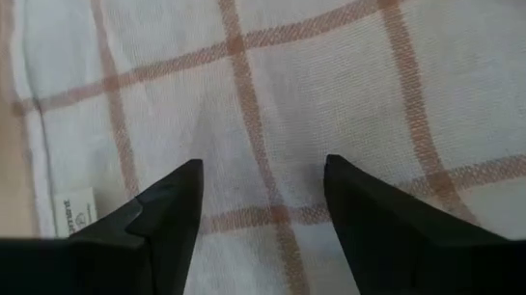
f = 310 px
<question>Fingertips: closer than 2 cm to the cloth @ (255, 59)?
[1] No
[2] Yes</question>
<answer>1</answer>
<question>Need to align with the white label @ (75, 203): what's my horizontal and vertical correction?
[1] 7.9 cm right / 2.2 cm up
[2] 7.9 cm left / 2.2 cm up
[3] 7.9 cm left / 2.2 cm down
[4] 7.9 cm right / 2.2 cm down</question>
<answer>3</answer>
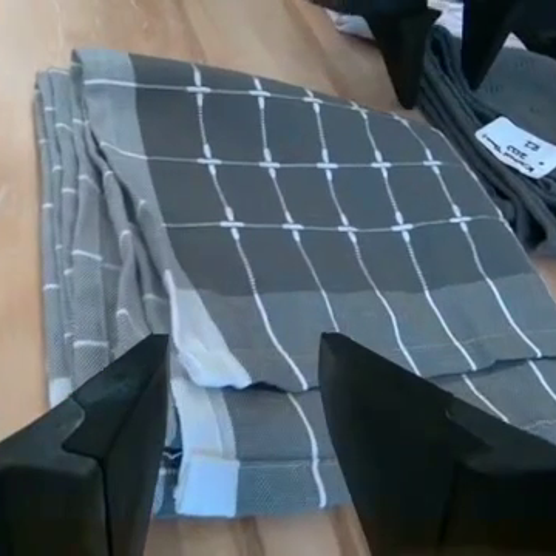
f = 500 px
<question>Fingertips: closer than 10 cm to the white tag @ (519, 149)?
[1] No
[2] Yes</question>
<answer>1</answer>
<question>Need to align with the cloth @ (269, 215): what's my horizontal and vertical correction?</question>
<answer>1.7 cm right / 0.6 cm up.</answer>
